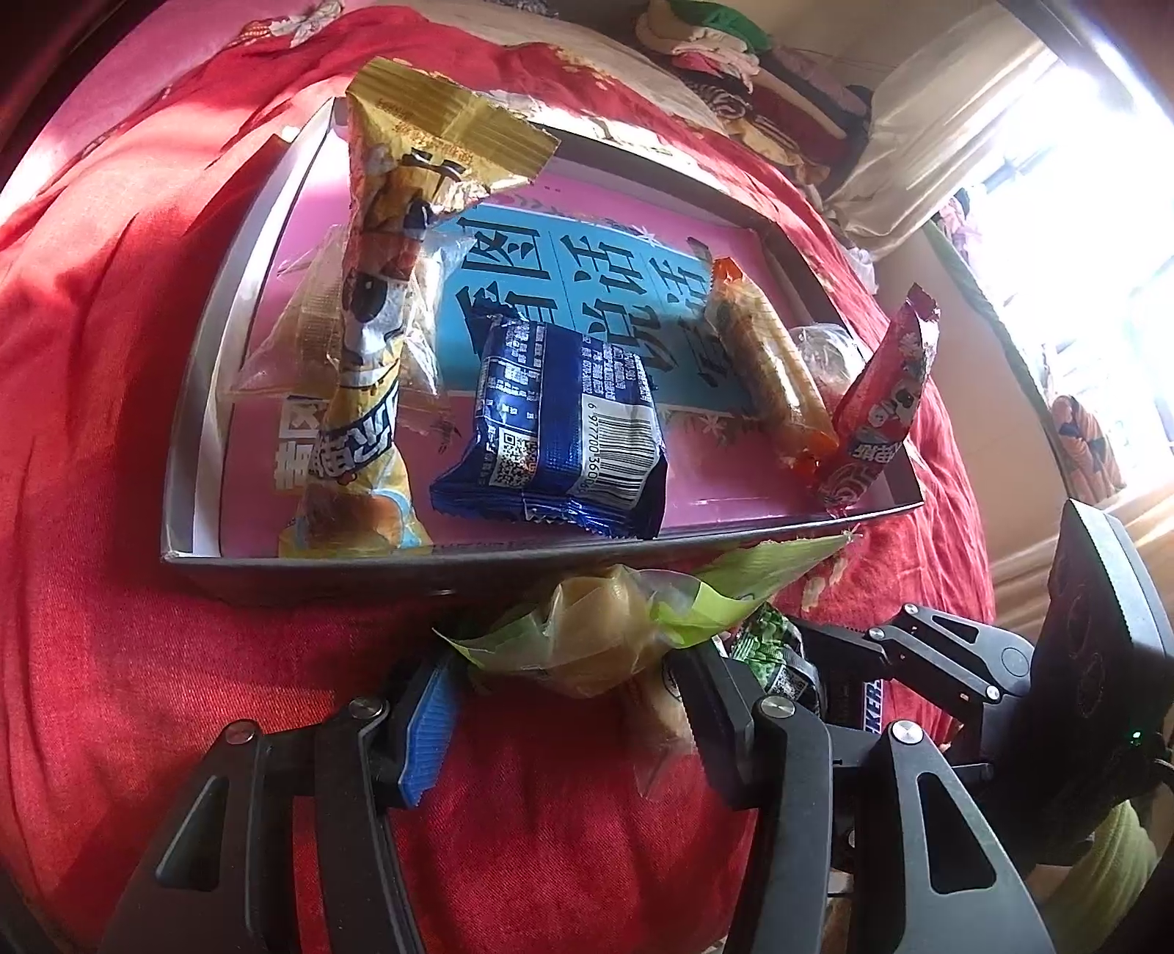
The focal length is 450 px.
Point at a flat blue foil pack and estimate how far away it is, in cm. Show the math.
Position in the image: (563, 441)
Edges: (473, 413), (664, 448)
Size in the image = sqrt((664 - 473)^2 + (448 - 413)^2) = 194 px
Physical size: about 5.1 cm
Depth = focal length * physical size / size in the image = 450 * 5.1 / 194 = 11.8 cm
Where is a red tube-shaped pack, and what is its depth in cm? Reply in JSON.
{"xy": [879, 402], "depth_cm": 16.0}
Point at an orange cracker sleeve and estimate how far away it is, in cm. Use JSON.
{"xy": [772, 366], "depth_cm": 16.6}
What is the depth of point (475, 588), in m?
0.10
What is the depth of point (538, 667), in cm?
9.3
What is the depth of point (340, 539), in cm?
8.6
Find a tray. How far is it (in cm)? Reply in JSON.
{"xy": [515, 568], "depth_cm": 9.5}
